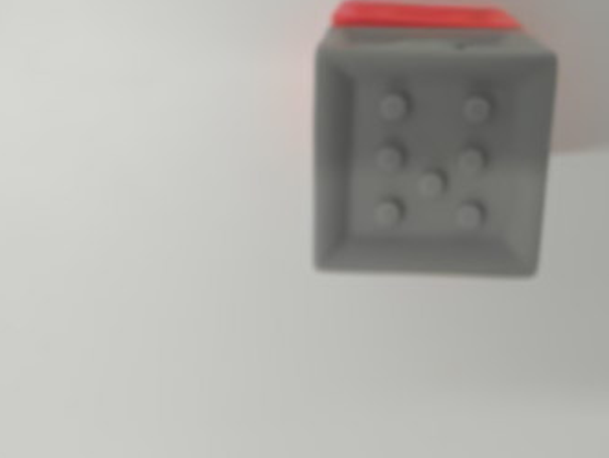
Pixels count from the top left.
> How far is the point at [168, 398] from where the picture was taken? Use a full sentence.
The point at [168, 398] is at a depth of 35.8 cm.
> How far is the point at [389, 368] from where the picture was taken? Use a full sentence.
The point at [389, 368] is at a depth of 34.7 cm.
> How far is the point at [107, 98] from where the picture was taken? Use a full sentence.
The point at [107, 98] is at a depth of 32.8 cm.
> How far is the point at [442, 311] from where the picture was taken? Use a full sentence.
The point at [442, 311] is at a depth of 33.9 cm.
